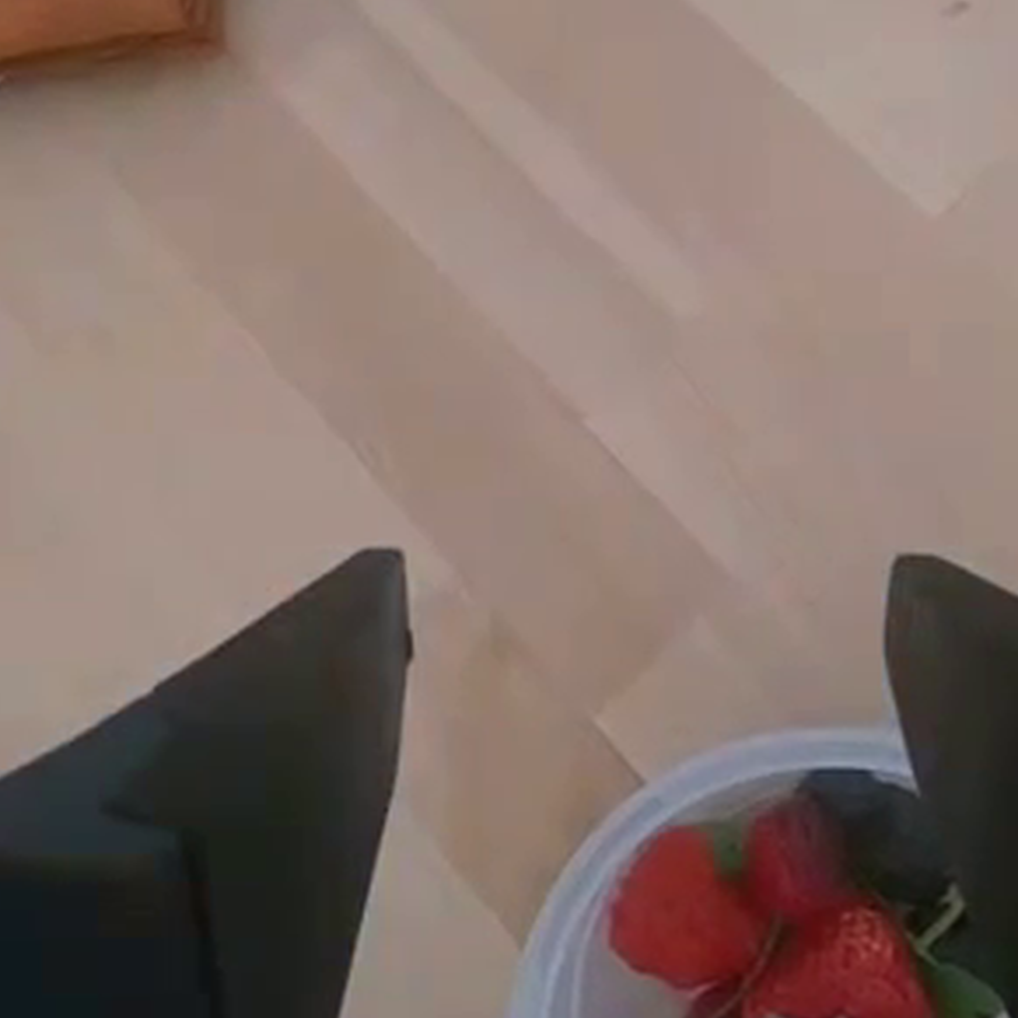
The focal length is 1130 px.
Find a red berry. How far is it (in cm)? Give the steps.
Pixel: (799, 879)
Endpoints: (776, 804), (808, 919)
Apparent size = sqrt((808 - 776)^2 + (919 - 804)^2) = 119 px
Actual size ≈ 2.1 cm
Distance = focal length * actual size / apparent size = 1130 * 2.1 / 119 = 19.9 cm
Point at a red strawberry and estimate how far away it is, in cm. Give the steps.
Pixel: (690, 932)
Endpoints: (622, 956), (730, 884)
Apparent size = sqrt((730 - 622)^2 + (956 - 884)^2) = 130 px
Actual size ≈ 2.5 cm
Distance = focal length * actual size / apparent size = 1130 * 2.5 / 130 = 21.7 cm
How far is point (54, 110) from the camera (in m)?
0.318
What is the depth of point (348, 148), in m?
0.298
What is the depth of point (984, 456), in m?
0.257
